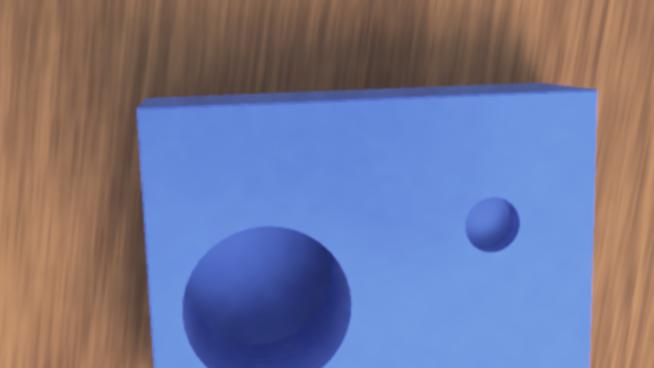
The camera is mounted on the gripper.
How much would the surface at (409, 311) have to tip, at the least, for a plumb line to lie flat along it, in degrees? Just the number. 90
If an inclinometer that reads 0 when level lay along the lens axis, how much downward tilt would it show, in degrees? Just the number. 77
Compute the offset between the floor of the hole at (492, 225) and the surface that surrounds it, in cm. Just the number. 0.6
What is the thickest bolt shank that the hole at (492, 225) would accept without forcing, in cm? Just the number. 1.4
